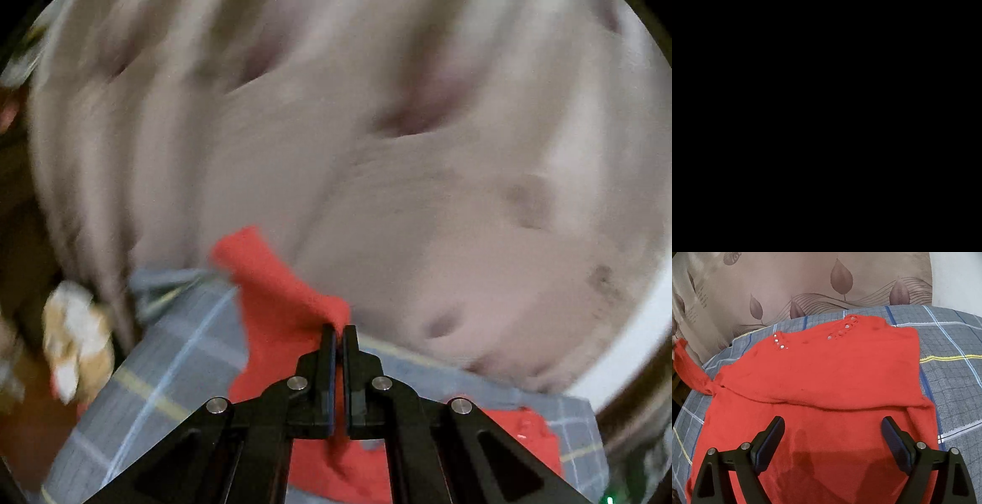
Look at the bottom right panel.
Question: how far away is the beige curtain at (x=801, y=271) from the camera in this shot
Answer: 24.3 centimetres.

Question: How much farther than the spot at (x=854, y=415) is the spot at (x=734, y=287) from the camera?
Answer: 15.3 centimetres.

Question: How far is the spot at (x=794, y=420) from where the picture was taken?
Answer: 14.2 centimetres.

